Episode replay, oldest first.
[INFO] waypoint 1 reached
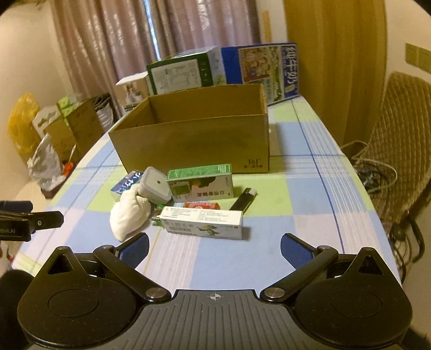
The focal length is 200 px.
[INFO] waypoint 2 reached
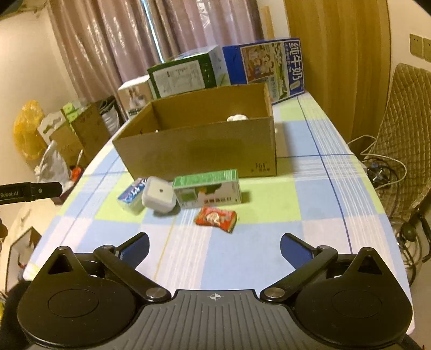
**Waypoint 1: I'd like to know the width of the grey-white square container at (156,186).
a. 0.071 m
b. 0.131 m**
a

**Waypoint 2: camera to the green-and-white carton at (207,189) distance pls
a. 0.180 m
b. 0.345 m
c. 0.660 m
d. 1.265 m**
b

